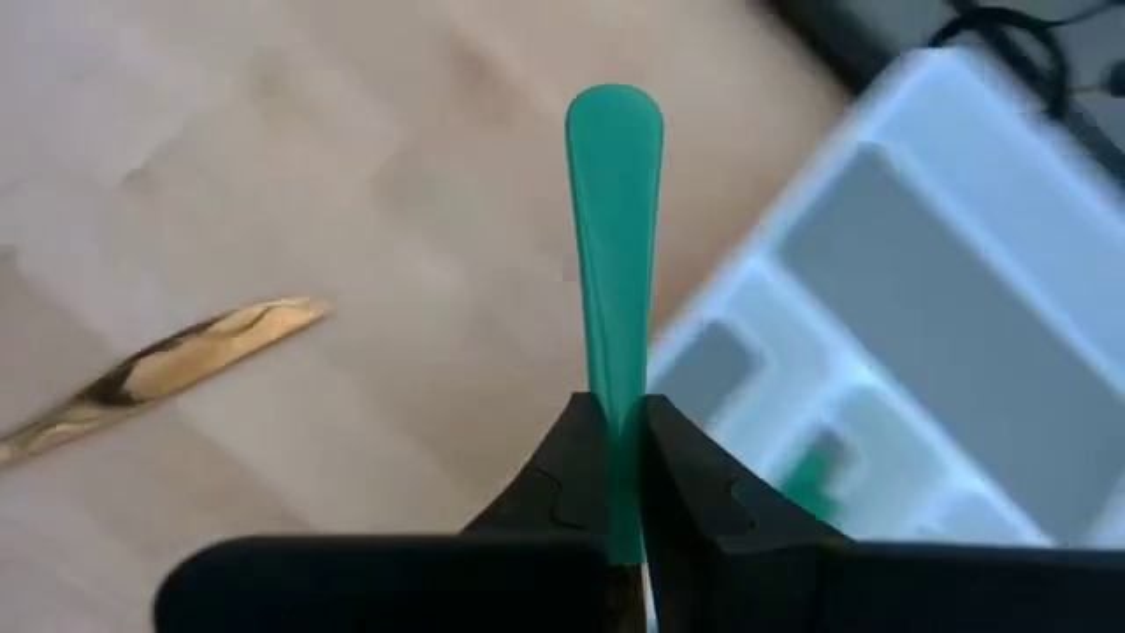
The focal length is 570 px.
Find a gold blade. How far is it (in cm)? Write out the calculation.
Pixel: (204, 349)
Opposite edges: (145, 348), (168, 396)
Span in the image = √((168 - 145)² + (396 - 348)²) = 53 px
Actual span ≈ 2.0 cm
Distance = focal length × actual span / span in the image = 570 × 2.0 / 53 = 21.5 cm
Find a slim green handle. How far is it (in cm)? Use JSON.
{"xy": [616, 125], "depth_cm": 12.2}
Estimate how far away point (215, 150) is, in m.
0.22
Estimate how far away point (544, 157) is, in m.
0.24
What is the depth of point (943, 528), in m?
0.22
